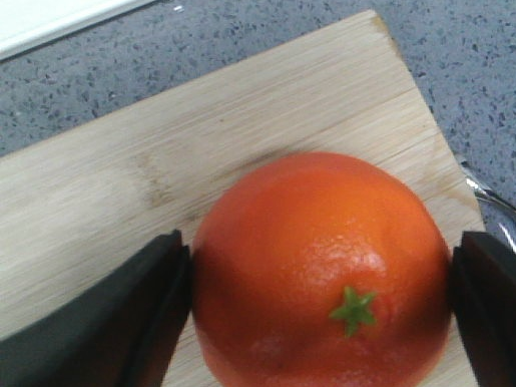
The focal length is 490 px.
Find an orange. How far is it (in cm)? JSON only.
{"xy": [322, 310], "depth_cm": 9.9}
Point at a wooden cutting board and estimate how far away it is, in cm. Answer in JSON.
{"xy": [134, 174], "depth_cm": 16.0}
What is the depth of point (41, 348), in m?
0.068
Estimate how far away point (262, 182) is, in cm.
11.7
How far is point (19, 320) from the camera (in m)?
0.148
